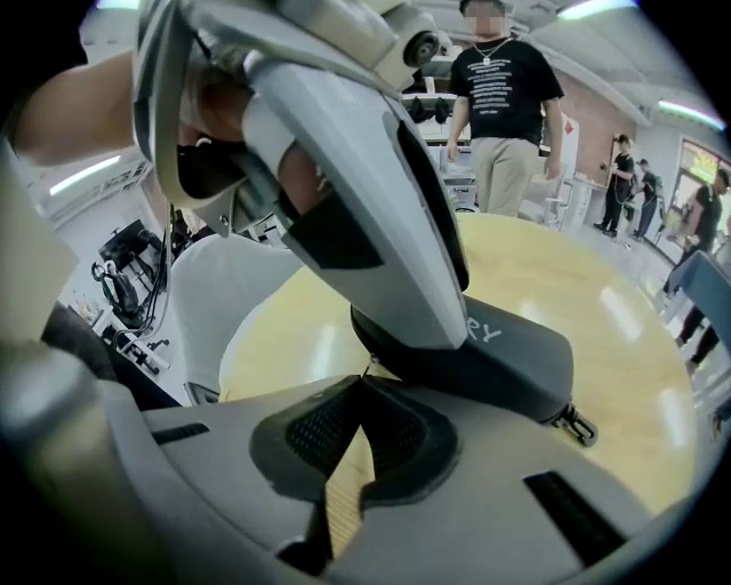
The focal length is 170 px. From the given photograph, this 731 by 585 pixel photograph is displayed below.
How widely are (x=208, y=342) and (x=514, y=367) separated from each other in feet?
1.981

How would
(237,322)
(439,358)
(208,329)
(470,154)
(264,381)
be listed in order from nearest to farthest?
(439,358) < (264,381) < (208,329) < (237,322) < (470,154)

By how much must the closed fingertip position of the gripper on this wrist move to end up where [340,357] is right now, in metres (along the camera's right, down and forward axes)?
(-0.014, 0.006, 0.041)

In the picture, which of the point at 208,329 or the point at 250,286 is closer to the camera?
the point at 208,329

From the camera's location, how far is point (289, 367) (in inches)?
5.76

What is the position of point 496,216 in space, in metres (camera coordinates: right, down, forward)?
(0.293, -0.166, 0.310)

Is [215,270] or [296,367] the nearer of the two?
[296,367]

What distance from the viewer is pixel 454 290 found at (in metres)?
0.073

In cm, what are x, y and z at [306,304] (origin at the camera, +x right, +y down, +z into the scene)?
(-7.1, 1.6, 20.7)

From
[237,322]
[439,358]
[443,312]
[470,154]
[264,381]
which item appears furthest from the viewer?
[470,154]

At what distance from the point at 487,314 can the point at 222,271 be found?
0.631 m

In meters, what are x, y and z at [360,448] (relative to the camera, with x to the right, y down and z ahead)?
(-0.002, 0.106, 0.092)

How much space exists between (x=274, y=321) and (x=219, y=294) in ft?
1.356

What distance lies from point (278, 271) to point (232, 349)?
0.284 meters

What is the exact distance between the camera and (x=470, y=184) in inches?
64.51

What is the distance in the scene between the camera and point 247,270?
1.650ft

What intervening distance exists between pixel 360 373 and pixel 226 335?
20.75 inches

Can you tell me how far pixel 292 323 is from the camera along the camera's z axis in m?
0.187

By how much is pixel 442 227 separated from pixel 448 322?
0.066 metres

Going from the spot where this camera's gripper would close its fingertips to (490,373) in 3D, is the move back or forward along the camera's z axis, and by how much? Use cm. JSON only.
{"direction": "back", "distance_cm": 2.5}

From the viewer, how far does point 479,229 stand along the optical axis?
0.909 feet

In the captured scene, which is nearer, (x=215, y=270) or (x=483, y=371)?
(x=483, y=371)

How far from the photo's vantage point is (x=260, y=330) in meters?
0.186

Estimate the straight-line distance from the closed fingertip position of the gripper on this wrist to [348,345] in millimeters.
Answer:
49

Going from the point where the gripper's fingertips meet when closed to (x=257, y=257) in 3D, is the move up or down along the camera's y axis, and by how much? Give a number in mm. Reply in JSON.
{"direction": "up", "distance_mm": 164}

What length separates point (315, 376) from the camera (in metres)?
0.136

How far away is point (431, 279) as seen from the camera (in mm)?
69
